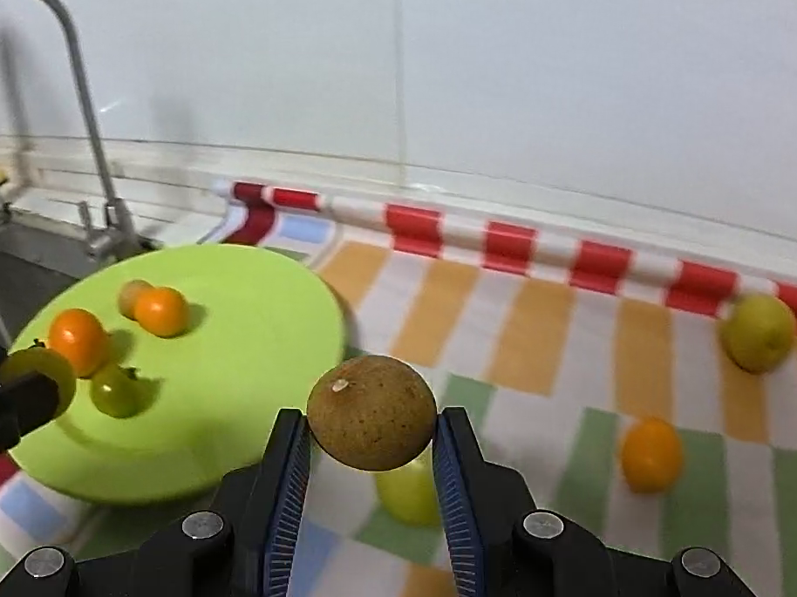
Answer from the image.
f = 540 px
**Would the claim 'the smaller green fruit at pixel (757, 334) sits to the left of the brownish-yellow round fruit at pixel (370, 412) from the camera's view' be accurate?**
no

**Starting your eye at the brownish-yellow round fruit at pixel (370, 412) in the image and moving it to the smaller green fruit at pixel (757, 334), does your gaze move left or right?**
right

